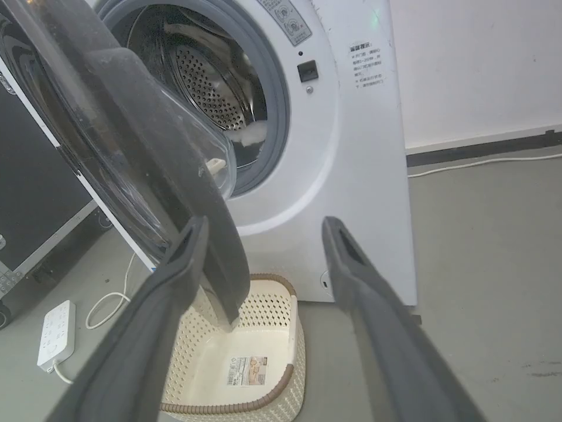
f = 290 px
In this picture, how far from the camera is the door at (130, 135)?
[A] 9.4 in
[B] 16.5 in
[C] 5.3 in
C
How far does the camera sit from point (209, 338)?
[A] 25.6 in
[B] 50.8 in
[C] 100.8 in
A
From the camera, how far is the drum at (212, 88)?
[A] 30.6 in
[B] 21.5 in
A
What's the depth of point (191, 258) in this frame?
[A] 15.1 in
[B] 7.3 in
[C] 3.5 in
C
ok so point (80, 63) and point (385, 122), which one is further away from the camera in this shot
[A] point (385, 122)
[B] point (80, 63)
A
What is the depth value of point (86, 38)?
[A] 16.3 in
[B] 5.1 in
[C] 9.1 in
[D] 29.4 in
B
Give me the depth of point (291, 213).
[A] 19.2 in
[B] 9.7 in
[C] 4.9 in
A
